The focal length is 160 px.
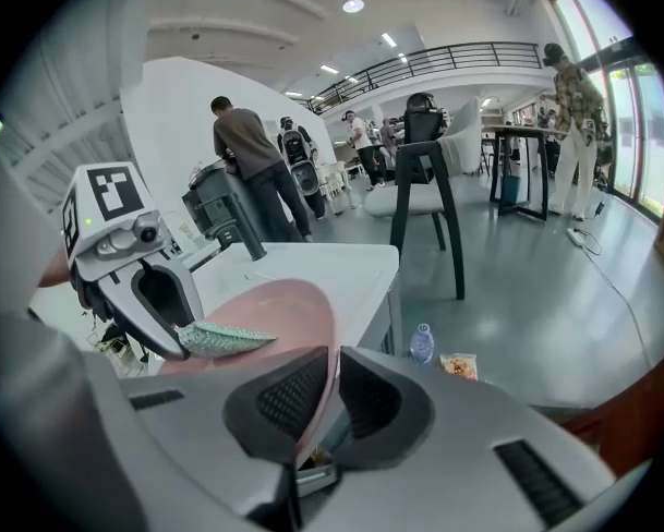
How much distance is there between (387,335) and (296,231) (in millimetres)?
1329

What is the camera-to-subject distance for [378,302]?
0.204m

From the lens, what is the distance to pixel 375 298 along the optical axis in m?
0.198

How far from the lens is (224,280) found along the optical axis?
39.1 cm

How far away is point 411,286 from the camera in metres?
0.772

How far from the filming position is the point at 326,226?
2.019m

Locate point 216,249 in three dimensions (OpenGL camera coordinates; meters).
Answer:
(-0.696, 0.101, -0.873)

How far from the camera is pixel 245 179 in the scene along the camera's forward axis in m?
1.152

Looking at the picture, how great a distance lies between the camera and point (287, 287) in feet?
0.638

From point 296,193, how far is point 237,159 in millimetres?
570

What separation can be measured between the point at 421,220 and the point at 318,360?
5.026 ft

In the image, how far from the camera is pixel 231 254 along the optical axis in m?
0.549

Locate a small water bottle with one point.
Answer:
[423, 343]

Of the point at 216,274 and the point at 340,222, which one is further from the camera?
the point at 340,222

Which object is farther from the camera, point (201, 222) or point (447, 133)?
point (201, 222)

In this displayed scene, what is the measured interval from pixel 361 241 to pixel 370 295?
126.2 centimetres

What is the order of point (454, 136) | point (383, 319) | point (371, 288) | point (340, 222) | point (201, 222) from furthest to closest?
point (340, 222), point (201, 222), point (454, 136), point (383, 319), point (371, 288)

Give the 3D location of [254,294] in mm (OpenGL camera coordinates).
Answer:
(-102, -38, -203)
